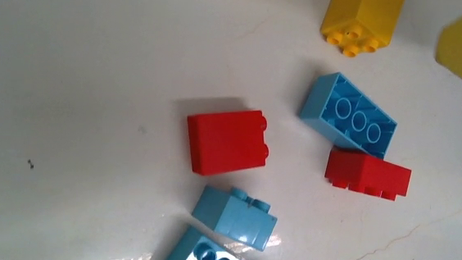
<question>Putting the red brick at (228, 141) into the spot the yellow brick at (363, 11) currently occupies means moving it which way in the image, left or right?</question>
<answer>right</answer>
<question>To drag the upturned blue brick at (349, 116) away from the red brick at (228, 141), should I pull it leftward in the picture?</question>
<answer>no</answer>
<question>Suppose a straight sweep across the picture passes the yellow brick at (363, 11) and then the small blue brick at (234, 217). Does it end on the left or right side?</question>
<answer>left</answer>
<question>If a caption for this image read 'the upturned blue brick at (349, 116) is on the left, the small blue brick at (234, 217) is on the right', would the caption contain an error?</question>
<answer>yes</answer>
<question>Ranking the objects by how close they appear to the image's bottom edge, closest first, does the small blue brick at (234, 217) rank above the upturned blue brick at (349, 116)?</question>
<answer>yes</answer>
